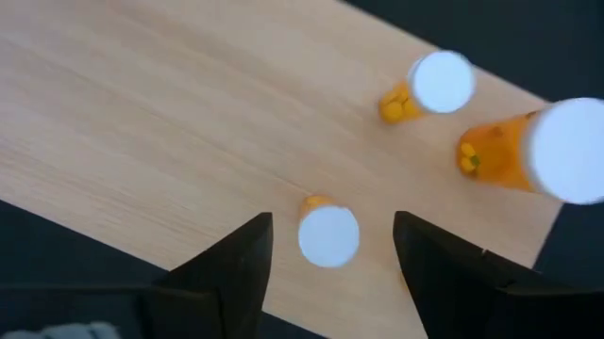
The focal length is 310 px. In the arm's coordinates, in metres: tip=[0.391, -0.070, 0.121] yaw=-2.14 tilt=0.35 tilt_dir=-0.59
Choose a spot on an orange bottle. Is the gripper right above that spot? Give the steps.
Orange bottle: pixel (328, 234)
Going straight down, the gripper lands at: (328, 214)
Gap right in the picture: about 0.000 m
Gap up in the picture: about -0.009 m
Picture right, in the arm's axes = (cos(yaw), sin(yaw)) = (cos(-2.14), sin(-2.14)) = (-0.539, -0.842)
Picture up, in the arm's axes = (-sin(yaw), cos(yaw)) = (0.842, -0.539)
Move = gap right * picture right + gap up * picture up = 0.000 * (-0.539, -0.842) + (-0.009) * (0.842, -0.539) = (-0.008, 0.005) m
New position = tip + move = (0.391, -0.070) + (-0.008, 0.005) = (0.383, -0.065) m
Length of the move = sqrt((-0.008)^2 + 0.005^2) = 0.009 m
Lined up (within 0.02 m)? 0.009 < 0.02, so yes
